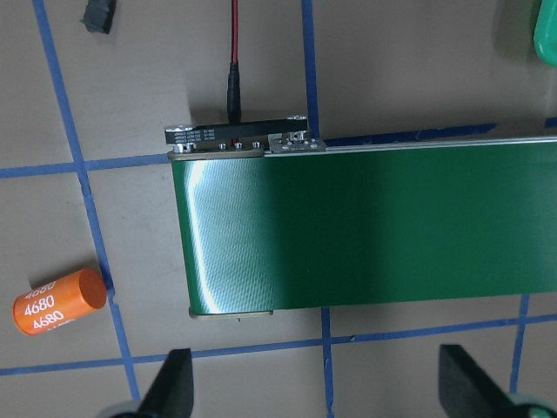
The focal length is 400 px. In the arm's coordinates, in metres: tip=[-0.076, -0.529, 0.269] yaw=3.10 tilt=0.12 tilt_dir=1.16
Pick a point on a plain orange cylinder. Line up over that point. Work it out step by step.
Plain orange cylinder: pixel (76, 295)
Where the gripper would land: (305, 225)
Gap right in the picture ~ -0.235 m
Gap up in the picture ~ -0.078 m
Picture right, in the arm's axes = (cos(yaw), sin(yaw)) = (cos(3.10), sin(3.10)) = (-0.999, 0.042)
Picture up, in the arm's axes = (-sin(yaw), cos(yaw)) = (-0.042, -0.999)
Move = gap right * picture right + gap up * picture up = -0.235 * (-0.999, 0.042) + (-0.078) * (-0.042, -0.999) = (0.238, 0.068) m
Goal = tip + move = (-0.076, -0.529) + (0.238, 0.068) = (0.162, -0.461) m
Distance to move = sqrt(0.238**2 + 0.068**2) = 0.248 m
Lined up already (within 0.02 m)? 0.248 >= 0.02, so no
